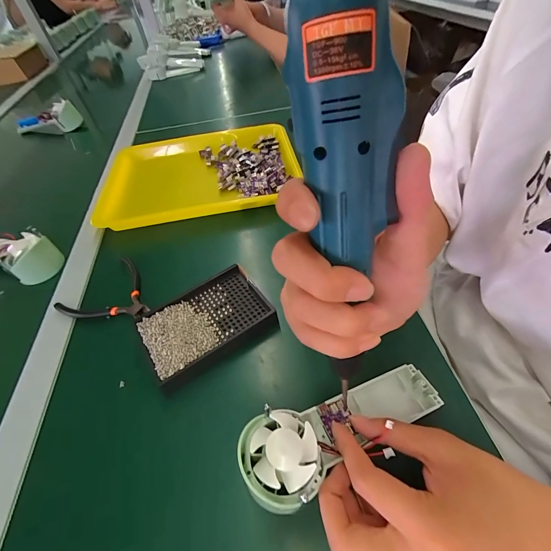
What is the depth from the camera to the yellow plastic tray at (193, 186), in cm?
52.0
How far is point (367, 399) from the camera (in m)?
0.220
